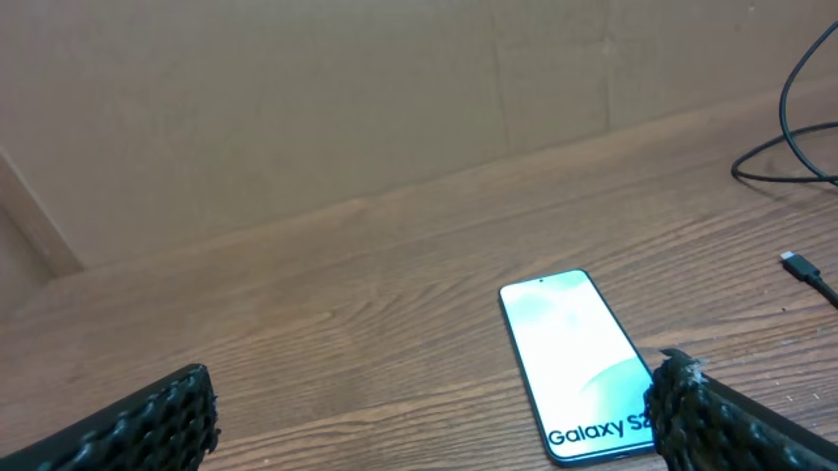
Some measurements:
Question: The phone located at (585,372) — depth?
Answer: 274 millimeters.

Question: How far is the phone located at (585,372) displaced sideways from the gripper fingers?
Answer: Right by 108 millimeters.

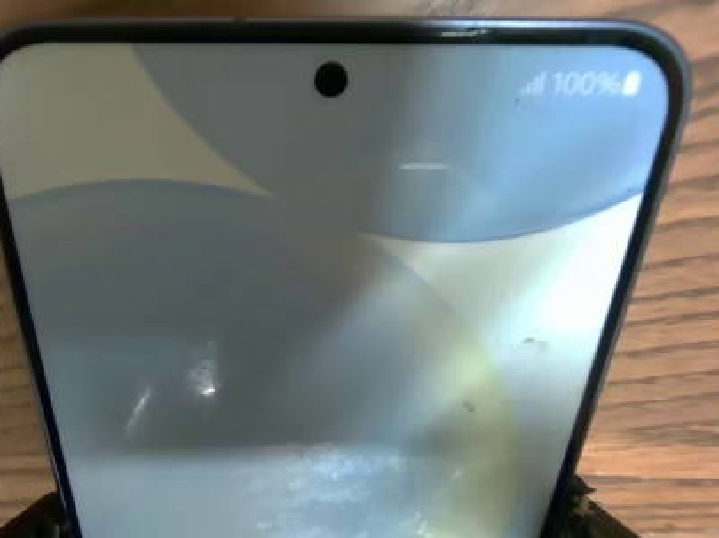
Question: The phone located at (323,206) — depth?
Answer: 66 millimeters.

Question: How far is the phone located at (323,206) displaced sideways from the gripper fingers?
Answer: Right by 5 millimeters.

